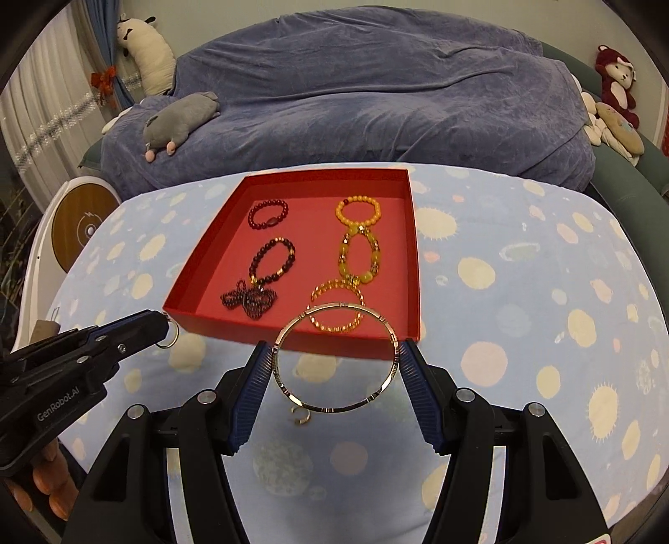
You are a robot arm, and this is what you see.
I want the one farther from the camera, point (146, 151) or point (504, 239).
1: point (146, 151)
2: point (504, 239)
1: point (146, 151)

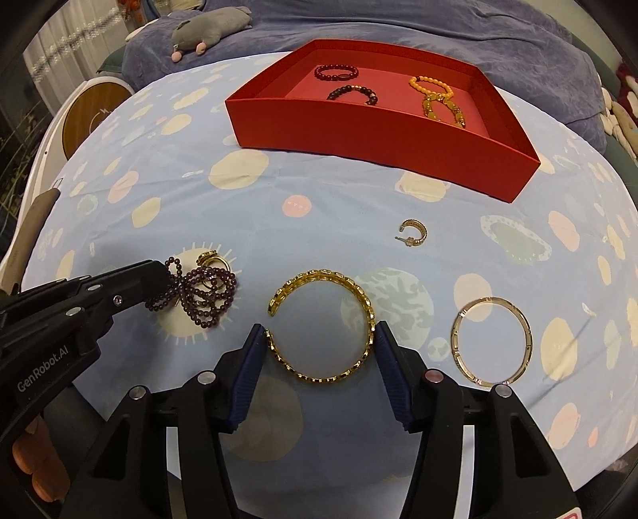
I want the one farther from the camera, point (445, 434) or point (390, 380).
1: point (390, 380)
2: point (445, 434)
1: point (390, 380)

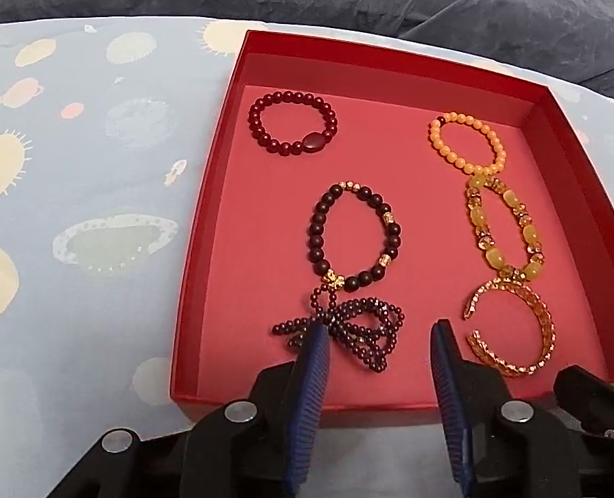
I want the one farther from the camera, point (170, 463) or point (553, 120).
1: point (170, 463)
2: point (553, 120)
2: point (553, 120)

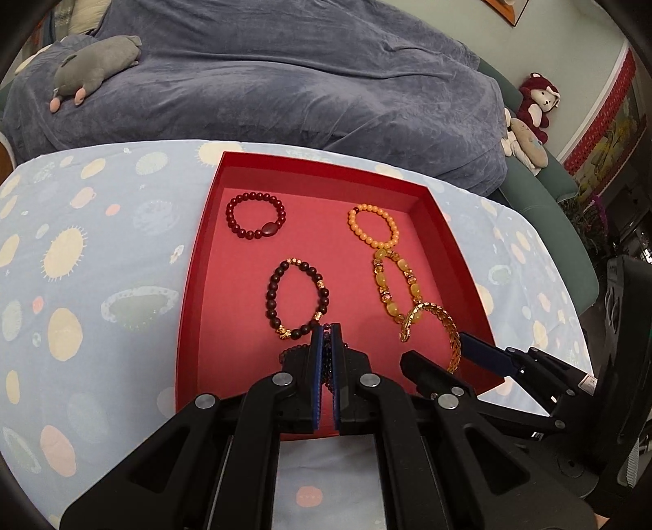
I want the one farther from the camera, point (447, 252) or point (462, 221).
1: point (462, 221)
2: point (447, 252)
1: point (462, 221)

